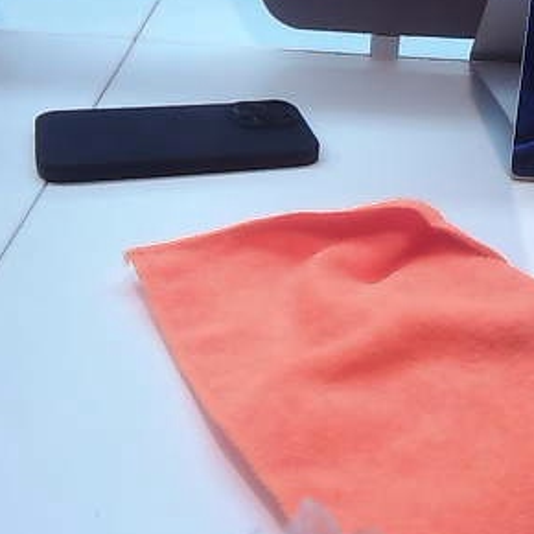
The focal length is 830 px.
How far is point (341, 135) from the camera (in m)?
0.544
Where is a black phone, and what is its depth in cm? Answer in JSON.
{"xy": [185, 139], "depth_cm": 50.0}
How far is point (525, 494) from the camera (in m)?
0.267
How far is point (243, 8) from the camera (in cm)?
76.6
